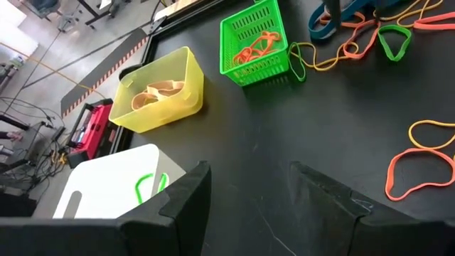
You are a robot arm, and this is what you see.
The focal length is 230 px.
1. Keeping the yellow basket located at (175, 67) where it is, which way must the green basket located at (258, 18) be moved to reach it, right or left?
Left
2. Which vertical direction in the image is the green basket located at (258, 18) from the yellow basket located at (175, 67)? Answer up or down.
Up
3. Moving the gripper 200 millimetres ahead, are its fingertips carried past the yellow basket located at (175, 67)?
No
